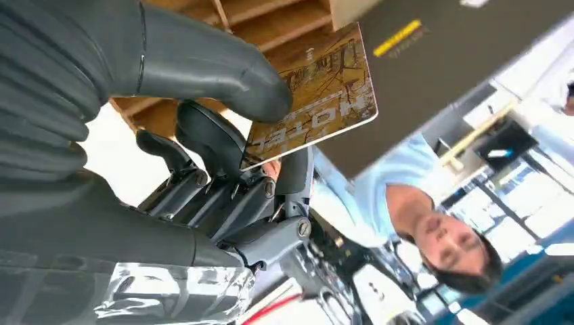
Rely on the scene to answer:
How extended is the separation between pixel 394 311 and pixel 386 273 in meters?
0.231

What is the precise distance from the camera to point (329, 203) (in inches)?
36.45

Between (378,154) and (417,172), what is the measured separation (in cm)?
70.3

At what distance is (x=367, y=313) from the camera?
1.898 meters

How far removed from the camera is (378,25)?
0.432 metres

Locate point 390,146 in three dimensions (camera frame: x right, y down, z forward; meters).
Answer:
(0.106, -0.019, 0.303)

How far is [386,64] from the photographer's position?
378mm

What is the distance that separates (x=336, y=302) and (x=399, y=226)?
1356 millimetres

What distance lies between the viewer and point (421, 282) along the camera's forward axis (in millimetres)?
1925

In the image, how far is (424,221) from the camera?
0.834 meters

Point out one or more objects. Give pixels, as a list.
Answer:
- hotel card [315,101]

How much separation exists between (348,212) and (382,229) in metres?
0.119

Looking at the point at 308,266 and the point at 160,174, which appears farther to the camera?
the point at 308,266

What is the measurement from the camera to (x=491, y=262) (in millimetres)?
748

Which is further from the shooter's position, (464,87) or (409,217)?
(409,217)

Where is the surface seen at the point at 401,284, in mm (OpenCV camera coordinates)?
(753, 795, 1928)

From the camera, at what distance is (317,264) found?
217.4cm

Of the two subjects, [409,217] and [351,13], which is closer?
[351,13]
